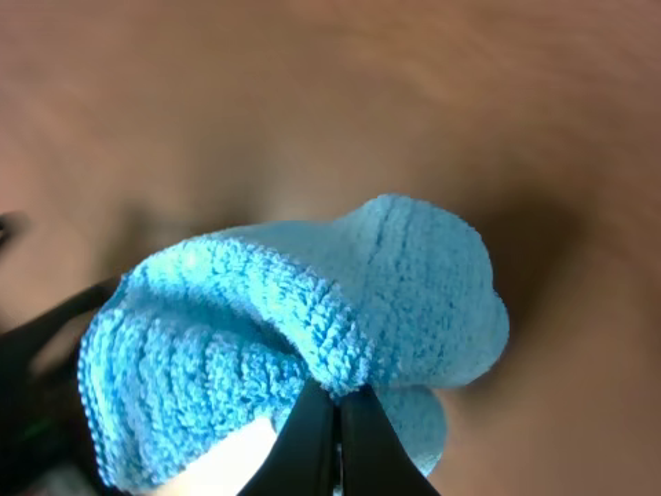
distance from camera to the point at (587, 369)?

278 mm

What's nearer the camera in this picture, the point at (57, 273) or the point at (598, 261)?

the point at (598, 261)

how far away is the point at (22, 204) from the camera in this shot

390 mm

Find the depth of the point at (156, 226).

357 mm

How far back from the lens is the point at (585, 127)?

284 mm

